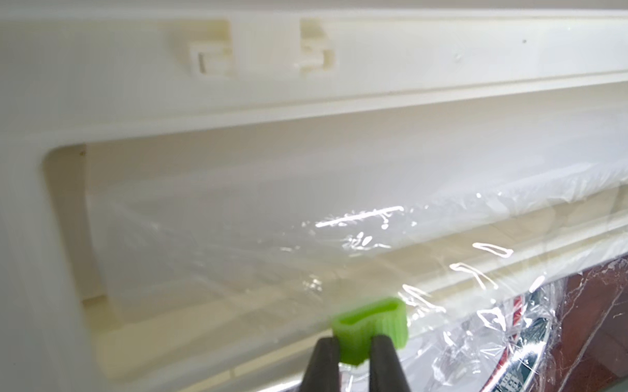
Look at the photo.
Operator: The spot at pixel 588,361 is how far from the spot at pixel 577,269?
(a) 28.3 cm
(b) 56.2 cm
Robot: (a)
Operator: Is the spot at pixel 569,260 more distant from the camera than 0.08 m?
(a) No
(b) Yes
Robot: (b)
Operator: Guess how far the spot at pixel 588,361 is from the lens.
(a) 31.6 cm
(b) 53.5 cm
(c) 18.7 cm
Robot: (a)
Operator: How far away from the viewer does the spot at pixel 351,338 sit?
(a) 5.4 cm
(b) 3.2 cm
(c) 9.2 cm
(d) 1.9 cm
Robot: (c)
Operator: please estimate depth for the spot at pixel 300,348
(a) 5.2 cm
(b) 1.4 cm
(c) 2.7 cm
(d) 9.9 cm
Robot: (d)
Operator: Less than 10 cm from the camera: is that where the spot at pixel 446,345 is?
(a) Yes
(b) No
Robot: (b)
